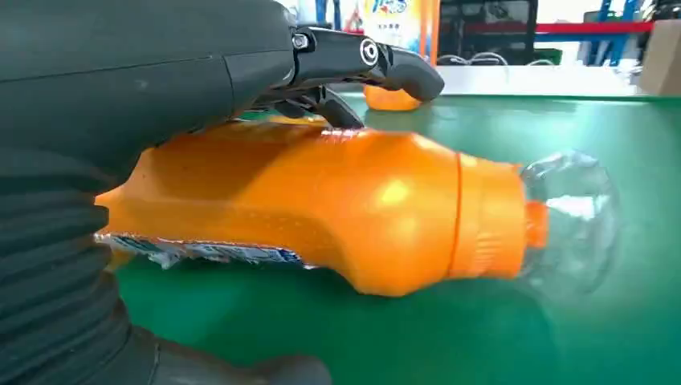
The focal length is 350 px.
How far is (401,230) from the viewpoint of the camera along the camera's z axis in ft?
0.497

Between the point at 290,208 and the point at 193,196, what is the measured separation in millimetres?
52

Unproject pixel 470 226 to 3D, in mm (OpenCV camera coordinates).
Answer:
(56, 15, 154)

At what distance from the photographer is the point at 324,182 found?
0.162 m

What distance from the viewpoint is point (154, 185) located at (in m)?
0.177

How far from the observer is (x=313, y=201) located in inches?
6.33

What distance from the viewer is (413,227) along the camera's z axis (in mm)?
152

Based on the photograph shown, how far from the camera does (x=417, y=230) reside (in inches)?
5.99

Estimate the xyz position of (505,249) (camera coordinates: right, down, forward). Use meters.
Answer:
(0.073, 0.026, 0.157)

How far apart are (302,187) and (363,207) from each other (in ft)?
0.103

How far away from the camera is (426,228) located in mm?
153

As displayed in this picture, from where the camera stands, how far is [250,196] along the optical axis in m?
0.168

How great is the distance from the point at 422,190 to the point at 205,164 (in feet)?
0.354

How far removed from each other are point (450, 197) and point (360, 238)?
45 mm
